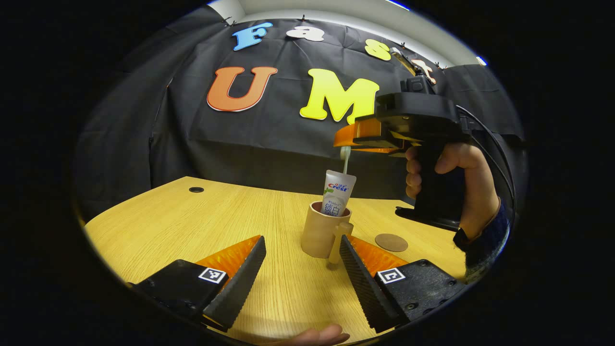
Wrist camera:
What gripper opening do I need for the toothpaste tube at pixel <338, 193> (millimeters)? 37mm
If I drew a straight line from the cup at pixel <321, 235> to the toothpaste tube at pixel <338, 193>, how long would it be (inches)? 3.2in
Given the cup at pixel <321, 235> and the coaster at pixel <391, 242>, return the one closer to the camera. the cup
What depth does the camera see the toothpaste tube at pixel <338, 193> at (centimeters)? 20.7cm
